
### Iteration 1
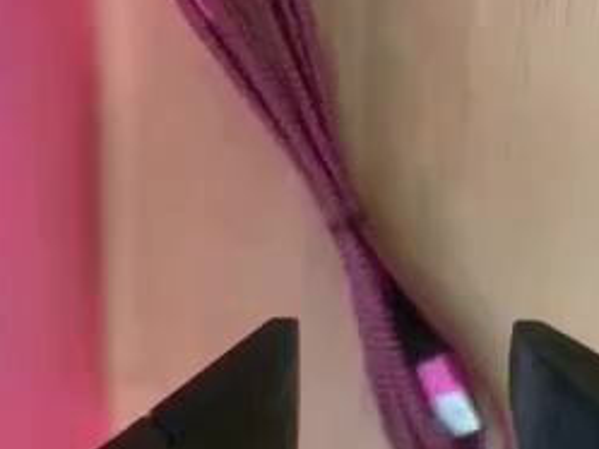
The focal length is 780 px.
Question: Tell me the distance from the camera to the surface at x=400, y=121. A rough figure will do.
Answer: Approximately 20 cm.


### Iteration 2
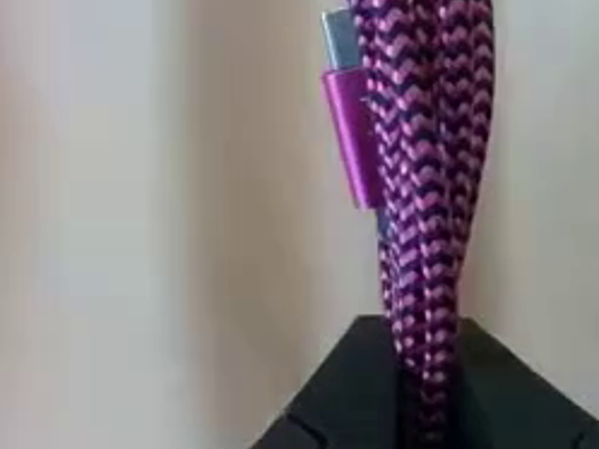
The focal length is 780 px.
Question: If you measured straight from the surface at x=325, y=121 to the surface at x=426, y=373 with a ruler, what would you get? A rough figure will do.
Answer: About 12 cm, straight-line.

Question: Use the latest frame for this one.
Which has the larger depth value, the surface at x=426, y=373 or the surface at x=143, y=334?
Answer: The farther one is the surface at x=143, y=334.

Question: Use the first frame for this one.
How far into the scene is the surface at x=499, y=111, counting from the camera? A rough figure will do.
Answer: Close to 19 cm.

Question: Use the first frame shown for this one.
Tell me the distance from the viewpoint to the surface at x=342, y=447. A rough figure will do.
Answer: Around 22 cm.

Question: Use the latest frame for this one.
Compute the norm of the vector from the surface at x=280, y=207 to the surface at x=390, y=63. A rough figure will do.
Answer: It comes to 12 cm.

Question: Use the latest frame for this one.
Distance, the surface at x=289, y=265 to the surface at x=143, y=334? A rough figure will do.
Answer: roughly 5 cm

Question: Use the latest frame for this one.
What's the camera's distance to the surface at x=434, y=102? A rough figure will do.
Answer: About 9 cm.

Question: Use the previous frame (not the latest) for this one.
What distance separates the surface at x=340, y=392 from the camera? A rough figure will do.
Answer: The surface at x=340, y=392 sits about 22 cm away.

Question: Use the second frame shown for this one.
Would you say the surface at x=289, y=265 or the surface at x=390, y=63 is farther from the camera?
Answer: The farther one is the surface at x=289, y=265.

